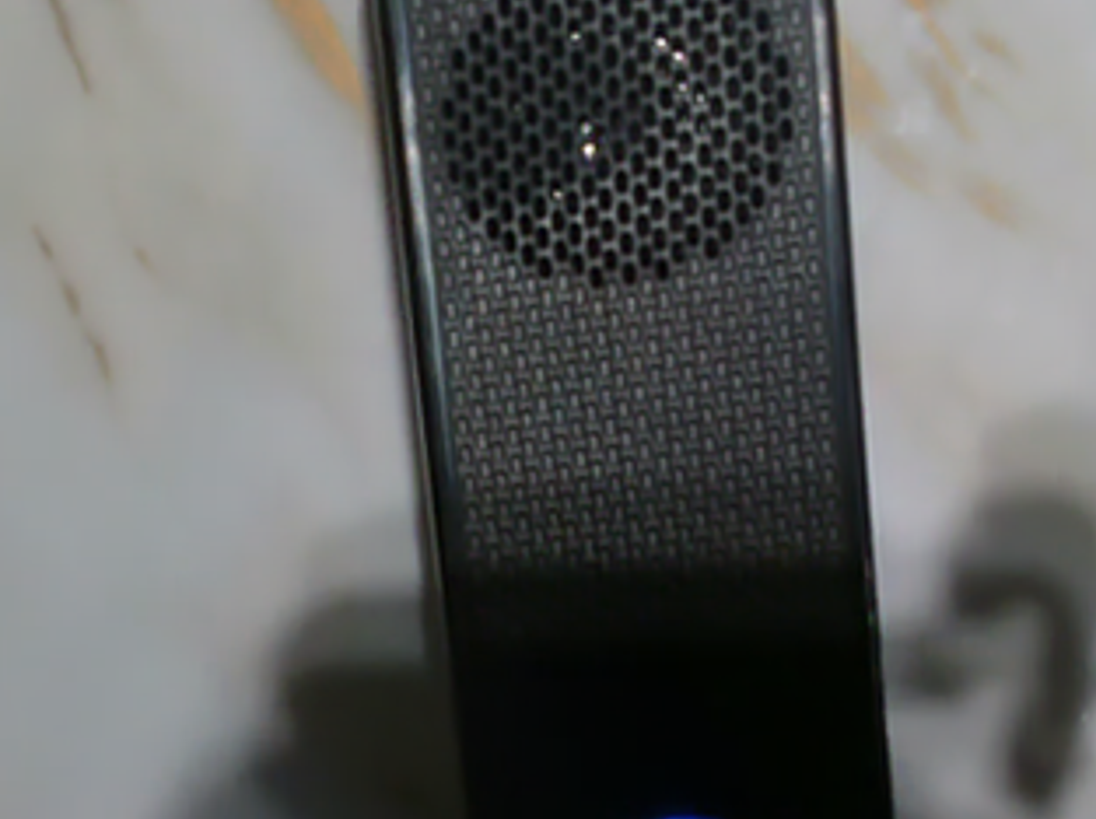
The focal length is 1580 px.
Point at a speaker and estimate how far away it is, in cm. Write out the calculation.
Pixel: (611, 92)
Edge pixels: (426, 472), (859, 440)
Size in the image = √((859 - 426)² + (472 - 440)²) = 434 px
Physical size ≈ 5.8 cm
Depth = focal length × physical size / size in the image = 1580 × 5.8 / 434 = 21.1 cm
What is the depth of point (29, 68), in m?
0.267
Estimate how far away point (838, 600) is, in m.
0.215
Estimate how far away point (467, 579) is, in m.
0.217
